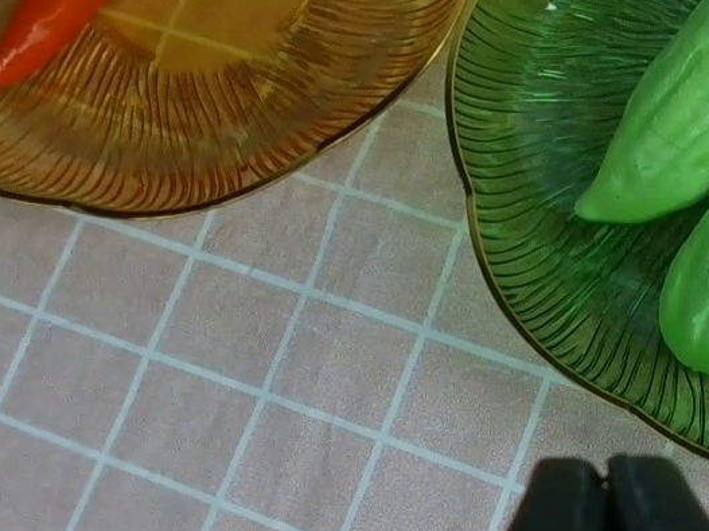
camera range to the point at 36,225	49.2 centimetres.
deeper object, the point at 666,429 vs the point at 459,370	The point at 459,370.
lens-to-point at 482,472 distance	41.9 centimetres.
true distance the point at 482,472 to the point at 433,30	15.9 centimetres.
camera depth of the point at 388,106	42.7 centimetres.
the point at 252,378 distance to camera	45.2 centimetres.
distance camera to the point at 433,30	44.2 centimetres.
